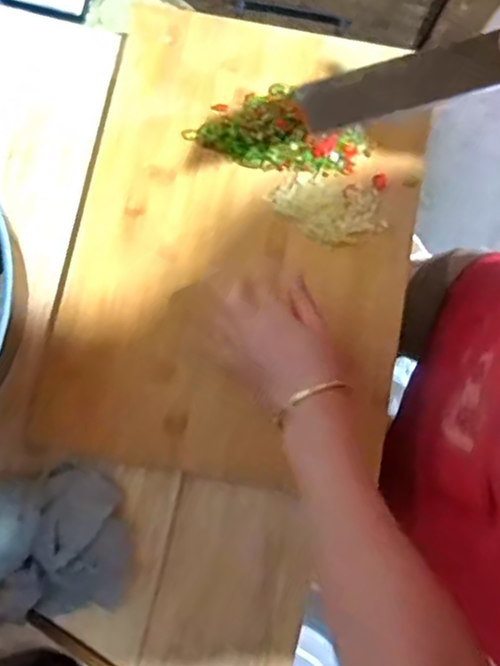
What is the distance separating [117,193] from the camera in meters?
0.62

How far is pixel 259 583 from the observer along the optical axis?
626mm

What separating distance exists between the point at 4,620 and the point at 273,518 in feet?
0.85

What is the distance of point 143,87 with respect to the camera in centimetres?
63.4

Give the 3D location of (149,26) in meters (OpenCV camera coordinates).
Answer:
(-0.104, -0.319, 0.636)

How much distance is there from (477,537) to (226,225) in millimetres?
349

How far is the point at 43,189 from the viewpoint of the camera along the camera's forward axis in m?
0.67

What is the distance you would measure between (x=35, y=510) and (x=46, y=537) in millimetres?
26

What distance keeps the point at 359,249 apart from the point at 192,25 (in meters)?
0.29

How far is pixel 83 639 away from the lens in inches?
25.11

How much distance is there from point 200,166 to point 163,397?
0.745 ft

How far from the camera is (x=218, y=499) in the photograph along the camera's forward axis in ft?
2.07

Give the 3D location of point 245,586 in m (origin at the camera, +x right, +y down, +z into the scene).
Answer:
(-0.003, 0.226, 0.629)

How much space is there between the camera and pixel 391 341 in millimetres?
624

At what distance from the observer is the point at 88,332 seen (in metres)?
0.61

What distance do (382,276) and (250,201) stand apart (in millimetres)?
151

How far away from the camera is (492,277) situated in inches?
29.13

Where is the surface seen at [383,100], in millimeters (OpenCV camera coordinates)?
(98, -171, 453)
